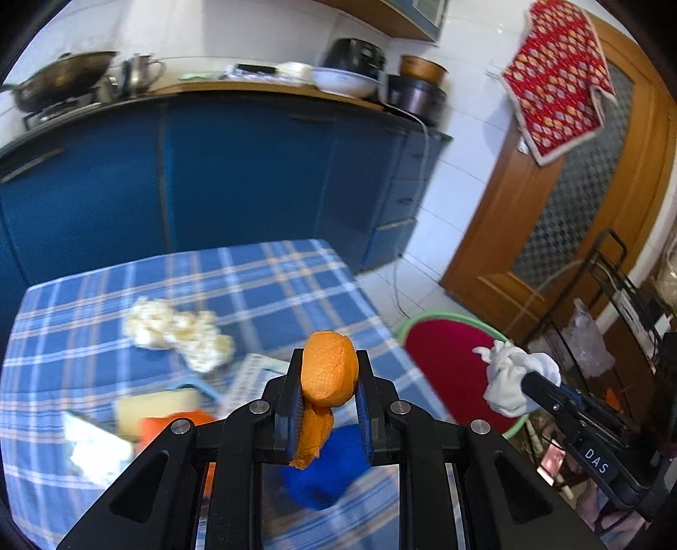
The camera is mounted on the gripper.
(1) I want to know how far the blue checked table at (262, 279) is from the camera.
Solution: 34.8 centimeters
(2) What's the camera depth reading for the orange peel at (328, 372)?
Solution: 9.1 centimeters
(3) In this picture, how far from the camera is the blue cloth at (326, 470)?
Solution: 16.3 centimeters
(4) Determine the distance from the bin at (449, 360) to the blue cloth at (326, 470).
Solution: 37.6 centimeters
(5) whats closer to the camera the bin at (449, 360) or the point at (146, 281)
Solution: the point at (146, 281)
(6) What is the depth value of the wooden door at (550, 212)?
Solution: 83.0 centimeters
